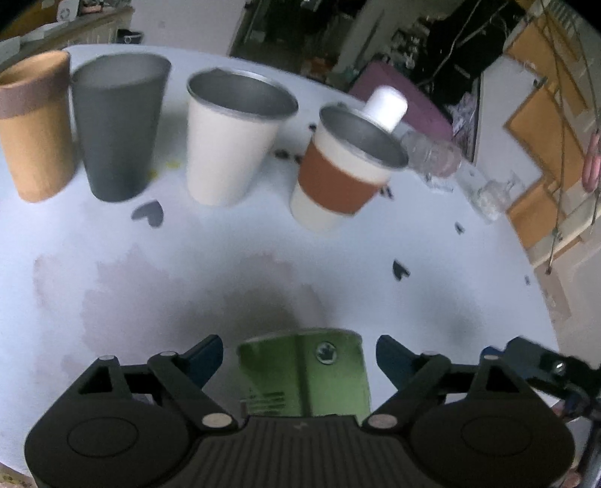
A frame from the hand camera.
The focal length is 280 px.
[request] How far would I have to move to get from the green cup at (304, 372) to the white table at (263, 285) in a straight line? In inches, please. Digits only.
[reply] 4.0
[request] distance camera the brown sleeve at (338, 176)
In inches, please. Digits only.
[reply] 8.1
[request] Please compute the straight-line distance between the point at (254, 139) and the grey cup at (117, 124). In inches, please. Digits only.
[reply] 3.8
